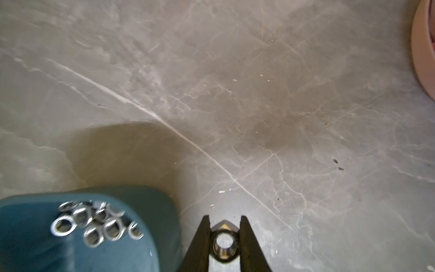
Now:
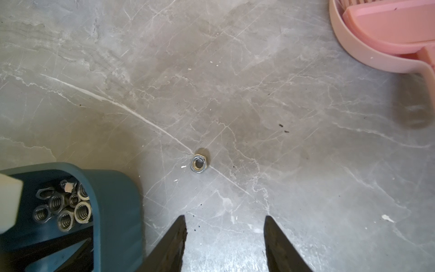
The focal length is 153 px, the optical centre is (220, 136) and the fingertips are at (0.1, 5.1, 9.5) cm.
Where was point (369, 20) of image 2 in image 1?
out of view
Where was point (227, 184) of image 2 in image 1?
[269, 217]
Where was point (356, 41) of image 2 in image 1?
out of view
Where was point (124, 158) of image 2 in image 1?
[154, 174]
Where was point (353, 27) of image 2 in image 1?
out of view
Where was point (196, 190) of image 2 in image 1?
[234, 218]
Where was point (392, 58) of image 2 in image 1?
out of view
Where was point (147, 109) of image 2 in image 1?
[181, 121]
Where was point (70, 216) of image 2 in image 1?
[98, 232]
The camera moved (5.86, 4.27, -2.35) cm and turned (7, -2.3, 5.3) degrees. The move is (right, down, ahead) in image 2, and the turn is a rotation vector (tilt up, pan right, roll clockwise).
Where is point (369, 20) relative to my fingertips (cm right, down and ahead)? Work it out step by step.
Same point in image 1: out of view, so can't triangulate
Depth: about 15.4 cm
Right of the camera: about 15.0 cm
Down from the camera: about -10.9 cm
Offset = (right, down, depth) - fingertips = (15.0, -10.9, 15.4) - (0.1, 5.1, 9.5) = (14.9, -16.0, 5.9) cm
Between the fingers? no
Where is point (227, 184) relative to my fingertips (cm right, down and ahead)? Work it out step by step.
Same point in image 1: (269, 217)
Lens distortion: small
With the camera's turn undone = (269, 217) rotated by (-7, 2.3, -5.3) degrees = (289, 238)
Disparity in x = 289 - 227 = 62 px
Pixels from centre = 289 - 220 = 69 px
Depth = (focal length * move right - pixels from centre * move ahead) / disparity = (153 * 5.86 - 69 * (-2.35)) / 62 = (896.58 - (-162.15)) / 62 = 1058.73 / 62 = 17.1 cm
Right of the camera: about 0.8 cm
Down from the camera: about 5.0 cm
Offset = (right, down, depth) - fingertips = (0.8, 5.0, 17.1) - (0.1, 5.1, 9.5) = (0.7, -0.1, 7.6) cm
Between the fingers? no
